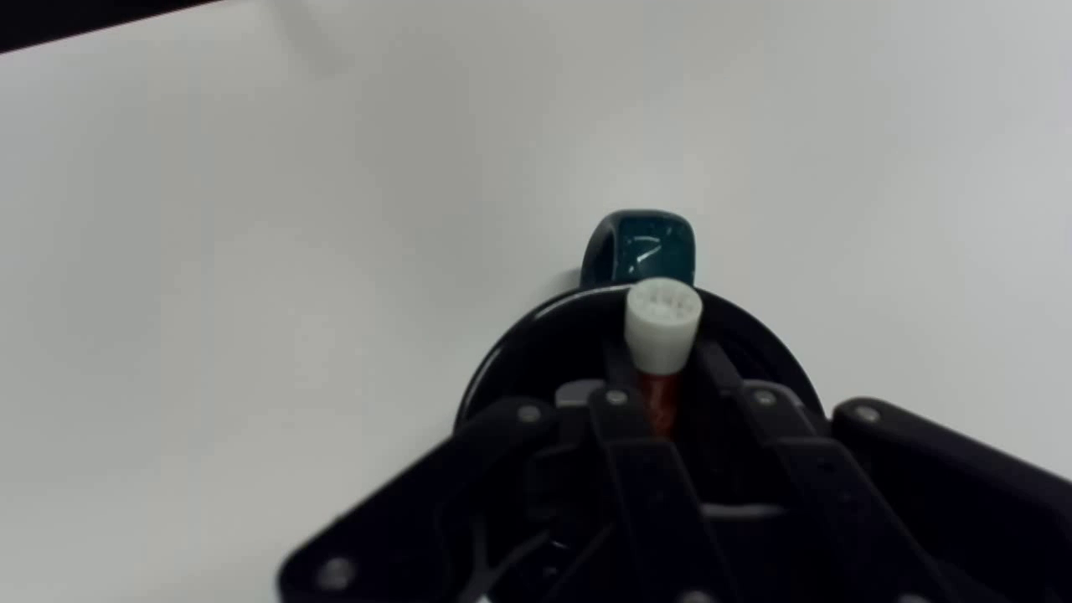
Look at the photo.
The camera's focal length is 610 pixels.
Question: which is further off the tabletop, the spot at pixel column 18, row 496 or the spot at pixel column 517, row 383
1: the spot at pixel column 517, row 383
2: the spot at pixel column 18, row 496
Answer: 1

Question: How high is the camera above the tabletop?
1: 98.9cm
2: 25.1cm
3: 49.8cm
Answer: 2

